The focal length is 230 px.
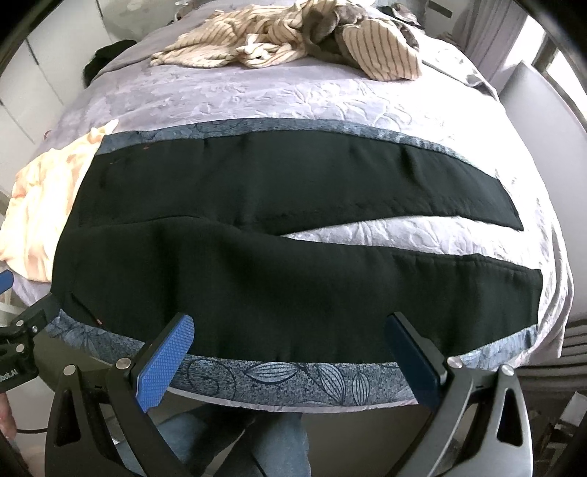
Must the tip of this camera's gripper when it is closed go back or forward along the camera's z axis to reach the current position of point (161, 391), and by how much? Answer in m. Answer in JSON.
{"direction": "back", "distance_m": 0.063}

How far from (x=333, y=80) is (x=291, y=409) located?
495mm

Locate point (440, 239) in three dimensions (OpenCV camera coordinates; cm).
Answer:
(16.4, -0.8, 20.1)

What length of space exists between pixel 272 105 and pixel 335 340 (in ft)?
1.073

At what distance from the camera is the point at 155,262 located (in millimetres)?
188

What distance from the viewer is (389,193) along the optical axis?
0.762ft

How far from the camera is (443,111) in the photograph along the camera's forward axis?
330 mm

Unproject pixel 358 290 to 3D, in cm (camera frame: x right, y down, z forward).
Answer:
(6.2, 3.8, 18.7)

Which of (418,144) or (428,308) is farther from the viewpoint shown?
(418,144)

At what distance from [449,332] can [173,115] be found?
19.06 inches

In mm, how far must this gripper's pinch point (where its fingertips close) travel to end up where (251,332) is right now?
65

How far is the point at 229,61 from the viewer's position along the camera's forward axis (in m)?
0.344

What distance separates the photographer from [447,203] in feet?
0.720

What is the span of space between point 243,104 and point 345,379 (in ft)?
1.258

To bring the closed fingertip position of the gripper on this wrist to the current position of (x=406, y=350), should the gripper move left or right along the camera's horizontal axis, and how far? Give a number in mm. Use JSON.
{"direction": "right", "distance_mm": 49}

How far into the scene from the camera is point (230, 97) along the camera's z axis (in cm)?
30.3

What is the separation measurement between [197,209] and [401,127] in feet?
1.038

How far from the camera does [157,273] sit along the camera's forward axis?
0.185 metres

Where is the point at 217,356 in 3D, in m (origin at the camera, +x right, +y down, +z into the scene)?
(-0.060, 0.093, 0.167)

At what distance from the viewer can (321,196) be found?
234mm

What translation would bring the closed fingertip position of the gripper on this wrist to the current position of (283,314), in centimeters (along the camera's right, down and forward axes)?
(-0.5, 2.0, 5.1)

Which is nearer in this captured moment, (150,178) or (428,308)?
(428,308)

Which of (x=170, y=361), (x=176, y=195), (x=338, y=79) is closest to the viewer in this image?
(x=170, y=361)

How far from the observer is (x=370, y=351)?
17.1 centimetres

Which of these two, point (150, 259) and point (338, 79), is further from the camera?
point (338, 79)

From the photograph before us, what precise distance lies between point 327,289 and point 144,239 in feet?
0.607

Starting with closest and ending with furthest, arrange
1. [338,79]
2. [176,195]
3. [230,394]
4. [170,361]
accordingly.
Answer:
1. [170,361]
2. [230,394]
3. [176,195]
4. [338,79]
